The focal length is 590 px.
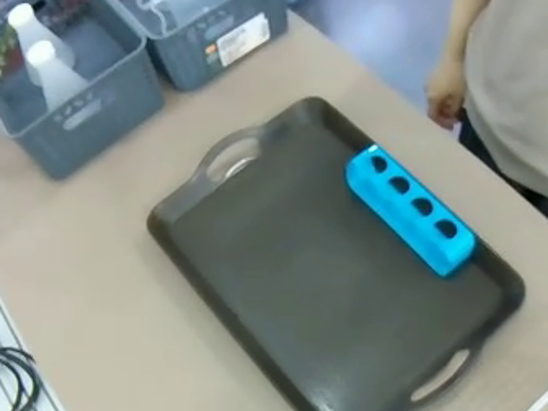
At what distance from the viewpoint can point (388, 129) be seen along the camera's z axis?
0.78 metres

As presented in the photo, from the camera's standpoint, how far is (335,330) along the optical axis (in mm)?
648

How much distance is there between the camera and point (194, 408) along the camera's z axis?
2.079ft

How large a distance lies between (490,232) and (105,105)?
20.60 inches

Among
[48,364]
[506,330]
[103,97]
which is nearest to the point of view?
[506,330]

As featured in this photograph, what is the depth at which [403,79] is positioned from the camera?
1.98 meters

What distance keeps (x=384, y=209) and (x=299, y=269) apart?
0.12m

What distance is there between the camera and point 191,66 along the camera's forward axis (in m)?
0.83

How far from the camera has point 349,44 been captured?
82.04 inches

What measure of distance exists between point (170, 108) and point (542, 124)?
20.31 inches

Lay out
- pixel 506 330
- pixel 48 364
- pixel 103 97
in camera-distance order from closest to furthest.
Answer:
pixel 506 330 → pixel 48 364 → pixel 103 97

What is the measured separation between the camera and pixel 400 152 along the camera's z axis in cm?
75.4

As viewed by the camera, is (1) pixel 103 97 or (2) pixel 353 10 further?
(2) pixel 353 10

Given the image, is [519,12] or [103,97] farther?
[103,97]

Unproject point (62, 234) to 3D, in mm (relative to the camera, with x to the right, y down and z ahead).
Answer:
(-290, 34, 779)

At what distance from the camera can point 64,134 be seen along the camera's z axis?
2.505 feet

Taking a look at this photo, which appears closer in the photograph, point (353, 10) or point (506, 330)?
point (506, 330)

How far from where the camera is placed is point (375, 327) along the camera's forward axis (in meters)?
0.64

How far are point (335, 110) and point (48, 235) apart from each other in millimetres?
423

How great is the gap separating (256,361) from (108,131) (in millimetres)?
396

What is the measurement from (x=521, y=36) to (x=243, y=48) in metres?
0.40

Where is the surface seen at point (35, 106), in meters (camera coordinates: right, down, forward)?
(-0.386, -0.165, 0.901)

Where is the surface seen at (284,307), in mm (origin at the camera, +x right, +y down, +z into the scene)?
(12, 116, 671)
